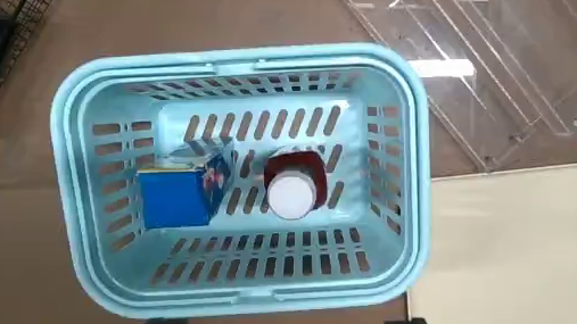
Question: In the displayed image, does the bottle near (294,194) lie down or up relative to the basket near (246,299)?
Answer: up

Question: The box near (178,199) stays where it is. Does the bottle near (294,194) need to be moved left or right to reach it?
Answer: left

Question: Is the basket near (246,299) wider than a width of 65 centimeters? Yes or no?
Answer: No.

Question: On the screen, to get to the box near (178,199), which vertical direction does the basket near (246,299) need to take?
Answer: up

